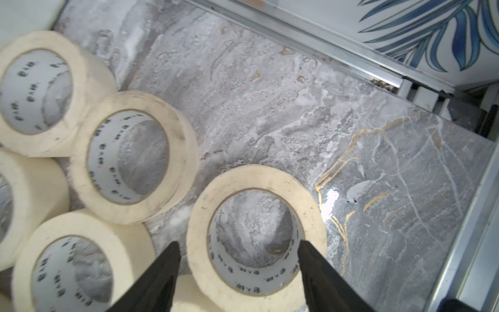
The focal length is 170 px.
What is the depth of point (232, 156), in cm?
18.7
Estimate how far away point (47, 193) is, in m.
0.177
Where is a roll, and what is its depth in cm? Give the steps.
Position in the image: (241, 287)
Edge pixels: (186, 238), (326, 238)
Size in pixels = 326 − 186 = 140 px
True size ≈ 11.6 cm
Distance from the camera = focal length × true size ÷ size in pixels = 170 × 11.6 ÷ 140 = 14.1 cm
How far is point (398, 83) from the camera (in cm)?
19.7
